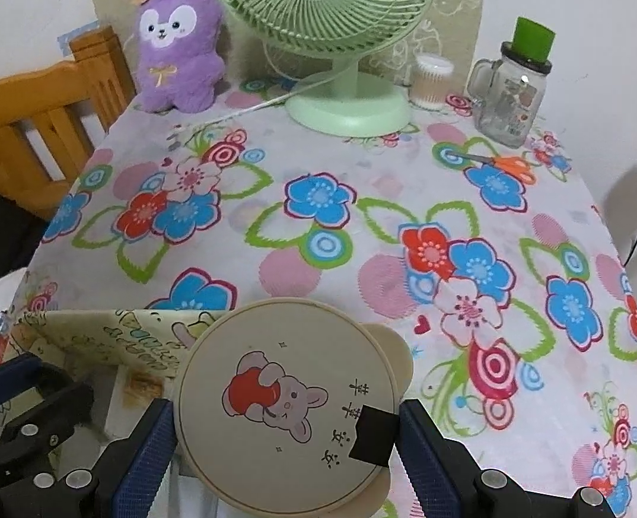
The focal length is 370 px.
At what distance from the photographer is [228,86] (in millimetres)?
529

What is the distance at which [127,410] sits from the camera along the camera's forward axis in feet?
0.616

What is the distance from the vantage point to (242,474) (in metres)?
0.096

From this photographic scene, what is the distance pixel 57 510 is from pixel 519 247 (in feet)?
1.334

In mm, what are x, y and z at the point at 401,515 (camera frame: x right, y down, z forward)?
(61, 171, 199)

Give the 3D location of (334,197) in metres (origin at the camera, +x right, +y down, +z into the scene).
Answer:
(0.016, -0.063, 0.372)

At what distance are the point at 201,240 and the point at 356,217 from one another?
0.496 feet

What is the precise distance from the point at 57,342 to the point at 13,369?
0.262 feet

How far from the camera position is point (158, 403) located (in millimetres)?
100

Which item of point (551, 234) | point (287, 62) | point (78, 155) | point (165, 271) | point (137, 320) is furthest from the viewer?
point (78, 155)

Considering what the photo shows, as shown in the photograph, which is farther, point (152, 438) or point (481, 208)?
point (481, 208)

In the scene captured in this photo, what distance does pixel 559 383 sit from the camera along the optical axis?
25.8 centimetres

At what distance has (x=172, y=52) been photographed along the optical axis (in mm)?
410

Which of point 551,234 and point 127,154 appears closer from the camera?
point 551,234

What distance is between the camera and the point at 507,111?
41.7 cm

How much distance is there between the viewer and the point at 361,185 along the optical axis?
15.20 inches

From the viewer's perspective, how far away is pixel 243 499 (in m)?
0.092

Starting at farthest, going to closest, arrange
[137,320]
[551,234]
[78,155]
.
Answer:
[78,155]
[551,234]
[137,320]

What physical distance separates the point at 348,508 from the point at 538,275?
1.058ft

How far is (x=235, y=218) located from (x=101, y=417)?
0.729ft

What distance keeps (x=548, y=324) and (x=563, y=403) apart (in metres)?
0.076

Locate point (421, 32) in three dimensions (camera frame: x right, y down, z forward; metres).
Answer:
(0.163, -0.353, 0.471)
